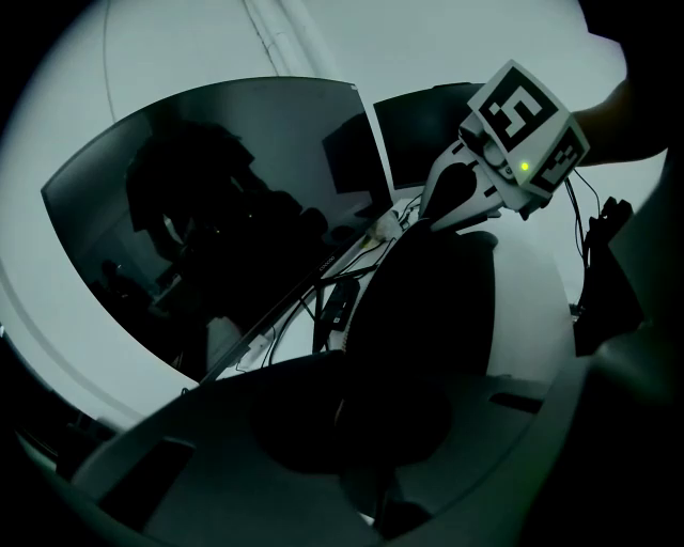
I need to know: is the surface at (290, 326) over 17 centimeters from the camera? Yes
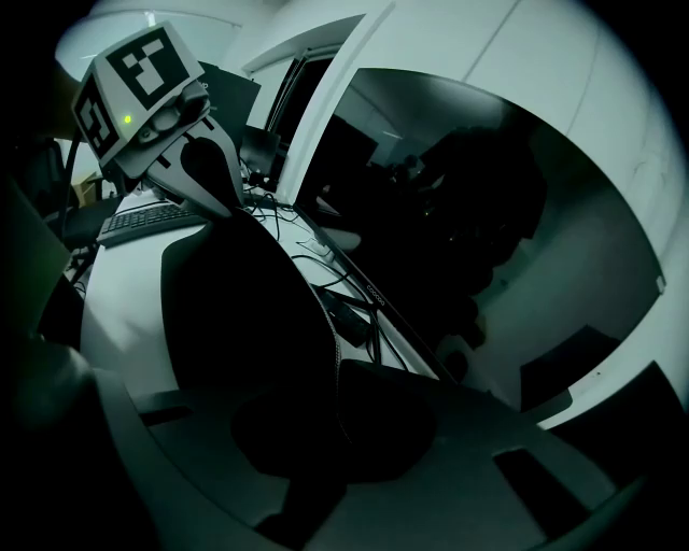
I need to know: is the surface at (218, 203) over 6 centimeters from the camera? Yes
